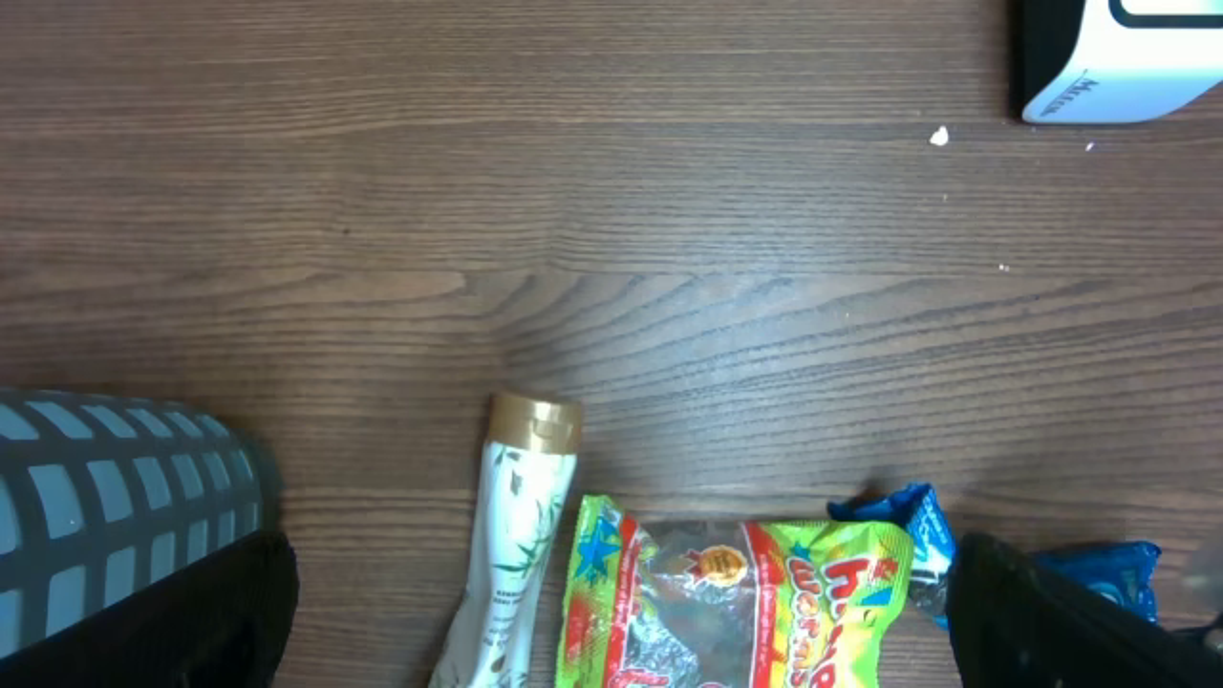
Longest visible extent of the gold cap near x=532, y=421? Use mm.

Along its longest axis, the gold cap near x=532, y=421 measures 46 mm.

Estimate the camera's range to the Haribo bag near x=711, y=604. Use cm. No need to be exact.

Measured from the camera, the Haribo bag near x=711, y=604 is 31 cm away.

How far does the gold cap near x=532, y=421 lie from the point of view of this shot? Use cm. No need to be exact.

In camera coordinates, the gold cap near x=532, y=421 has a depth of 30 cm.

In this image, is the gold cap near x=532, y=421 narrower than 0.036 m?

yes

